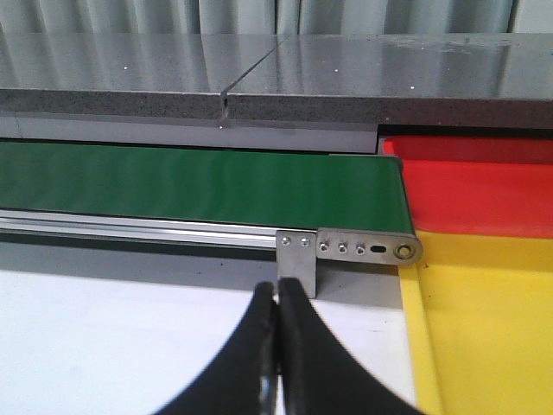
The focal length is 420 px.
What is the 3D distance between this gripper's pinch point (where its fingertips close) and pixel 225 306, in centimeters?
26.0

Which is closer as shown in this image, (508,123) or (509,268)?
(509,268)

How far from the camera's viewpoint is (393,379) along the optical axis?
296mm

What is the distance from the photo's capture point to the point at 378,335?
1.085 ft

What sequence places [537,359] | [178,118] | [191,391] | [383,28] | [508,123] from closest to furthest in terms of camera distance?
[191,391]
[537,359]
[508,123]
[178,118]
[383,28]

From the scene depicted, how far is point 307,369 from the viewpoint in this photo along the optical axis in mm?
73

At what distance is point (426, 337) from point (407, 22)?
109.8cm

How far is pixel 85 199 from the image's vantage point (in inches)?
15.59

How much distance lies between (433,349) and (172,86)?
0.530 meters

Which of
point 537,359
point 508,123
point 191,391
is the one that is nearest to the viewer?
point 191,391

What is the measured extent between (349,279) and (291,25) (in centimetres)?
97.2

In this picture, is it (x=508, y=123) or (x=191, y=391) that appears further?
(x=508, y=123)

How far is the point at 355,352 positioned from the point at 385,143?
0.360 meters

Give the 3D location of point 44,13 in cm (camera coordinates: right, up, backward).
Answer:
(-71.1, 57.1, -133.2)

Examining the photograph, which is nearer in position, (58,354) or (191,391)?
(191,391)

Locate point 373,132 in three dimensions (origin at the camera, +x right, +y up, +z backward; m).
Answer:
(0.146, 0.095, -0.623)

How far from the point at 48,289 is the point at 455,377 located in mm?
349

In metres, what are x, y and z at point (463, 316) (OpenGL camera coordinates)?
(0.152, -0.095, -0.343)

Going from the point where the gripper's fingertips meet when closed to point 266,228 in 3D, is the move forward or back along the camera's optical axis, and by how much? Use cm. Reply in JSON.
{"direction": "forward", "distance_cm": 22.9}

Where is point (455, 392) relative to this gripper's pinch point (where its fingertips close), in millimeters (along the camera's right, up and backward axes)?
(118, -97, -168)

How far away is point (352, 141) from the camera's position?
637 mm

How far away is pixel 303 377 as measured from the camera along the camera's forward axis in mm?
71

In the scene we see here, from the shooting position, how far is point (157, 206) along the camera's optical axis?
0.380 metres

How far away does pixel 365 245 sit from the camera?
0.332m

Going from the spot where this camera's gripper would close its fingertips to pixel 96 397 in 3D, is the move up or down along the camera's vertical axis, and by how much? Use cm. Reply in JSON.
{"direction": "down", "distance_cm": 10.4}

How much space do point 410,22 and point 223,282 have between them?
1063 mm

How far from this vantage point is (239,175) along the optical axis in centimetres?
43.1
